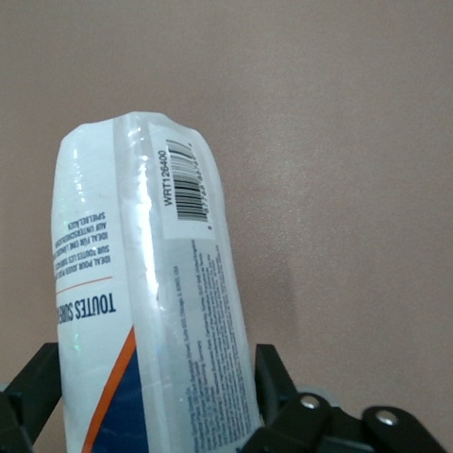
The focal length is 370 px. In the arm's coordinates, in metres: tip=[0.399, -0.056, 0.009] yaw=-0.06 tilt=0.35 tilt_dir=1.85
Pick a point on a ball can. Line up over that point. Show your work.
Ball can: pixel (146, 302)
Spot straight below the gripper: (159, 368)
Offset right in the picture ≈ 0.008 m (measured in the arm's xy plane; from this camera angle, the point appears left of the landing spot)
Offset up in the picture ≈ 0.027 m
Picture right, in the arm's axes = (cos(yaw), sin(yaw)) = (cos(-0.06), sin(-0.06)) = (0.998, -0.060)
Picture up, in the arm's axes = (-sin(yaw), cos(yaw)) = (0.060, 0.998)
Move = offset right · picture right + offset up · picture up = 0.008 · (0.998, -0.060) + 0.027 · (0.060, 0.998) = (0.010, 0.026) m
Goal = tip + move = (0.399, -0.056) + (0.010, 0.026) = (0.409, -0.030) m
Distance to move = √(0.010² + 0.026²) = 0.028 m
Already lined up (within 0.02 m)? 0.028 ≥ 0.02, so no
